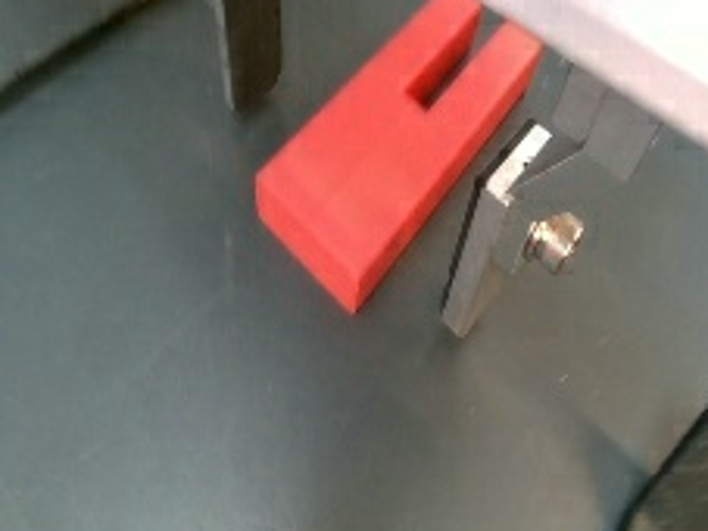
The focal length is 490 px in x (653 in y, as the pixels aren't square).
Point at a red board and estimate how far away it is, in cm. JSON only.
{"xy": [363, 179], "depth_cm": 14.2}
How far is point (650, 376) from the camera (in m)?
0.134
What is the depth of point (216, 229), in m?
0.153
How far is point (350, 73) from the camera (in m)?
0.183
